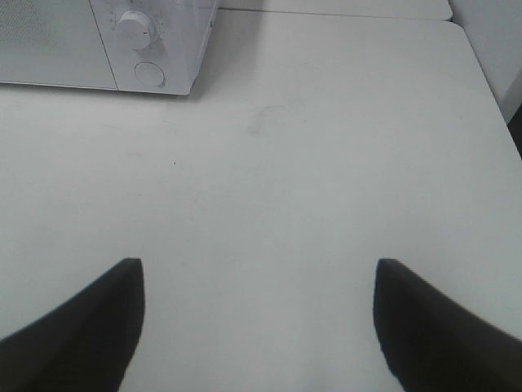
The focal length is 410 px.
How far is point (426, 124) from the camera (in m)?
0.519
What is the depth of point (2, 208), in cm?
42.5
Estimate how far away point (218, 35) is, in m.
0.634
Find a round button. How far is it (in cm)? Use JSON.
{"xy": [136, 33], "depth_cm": 43.6}
